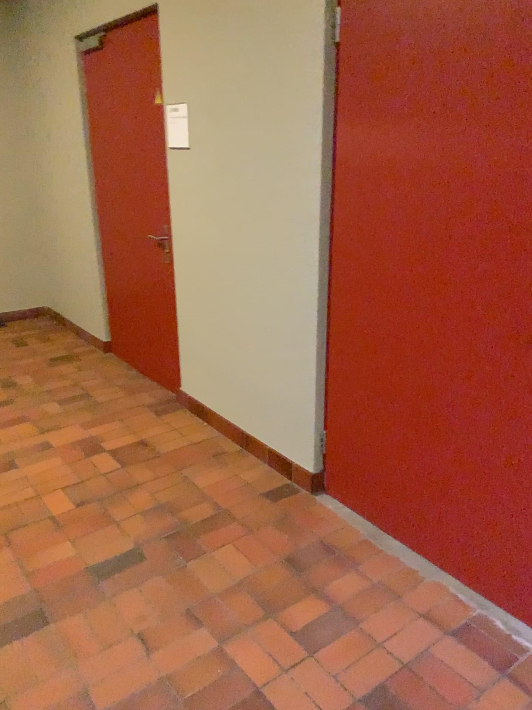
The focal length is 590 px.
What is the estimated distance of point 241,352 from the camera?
3.02m

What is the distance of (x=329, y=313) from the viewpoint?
7.98 feet

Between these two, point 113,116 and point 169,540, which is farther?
point 113,116

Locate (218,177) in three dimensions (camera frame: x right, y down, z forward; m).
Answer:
(-0.22, -0.83, 2.88)

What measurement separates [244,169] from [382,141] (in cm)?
84

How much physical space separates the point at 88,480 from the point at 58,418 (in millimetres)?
769

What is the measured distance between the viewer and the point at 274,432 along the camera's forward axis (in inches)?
115

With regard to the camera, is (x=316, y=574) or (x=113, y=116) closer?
(x=316, y=574)

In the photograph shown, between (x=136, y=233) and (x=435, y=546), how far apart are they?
8.75 feet

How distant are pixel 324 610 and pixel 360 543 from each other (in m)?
0.40

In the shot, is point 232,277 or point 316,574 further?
point 232,277

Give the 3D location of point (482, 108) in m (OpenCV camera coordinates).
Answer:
(0.63, -0.69, 1.70)

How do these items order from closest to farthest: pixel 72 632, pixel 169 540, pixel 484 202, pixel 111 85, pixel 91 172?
pixel 484 202 < pixel 72 632 < pixel 169 540 < pixel 111 85 < pixel 91 172

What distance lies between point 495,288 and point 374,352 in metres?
0.60

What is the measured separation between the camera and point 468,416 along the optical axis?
1.97m

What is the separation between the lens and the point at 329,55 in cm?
213

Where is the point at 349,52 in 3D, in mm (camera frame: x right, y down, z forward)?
(296, -1035, 2070)

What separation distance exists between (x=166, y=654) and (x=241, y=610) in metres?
0.29

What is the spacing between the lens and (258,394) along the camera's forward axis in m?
2.96

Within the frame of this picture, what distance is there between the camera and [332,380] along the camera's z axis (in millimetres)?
2496

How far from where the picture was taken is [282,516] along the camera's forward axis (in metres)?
2.53

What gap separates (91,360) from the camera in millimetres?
4398

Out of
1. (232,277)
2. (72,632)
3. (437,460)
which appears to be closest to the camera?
(72,632)
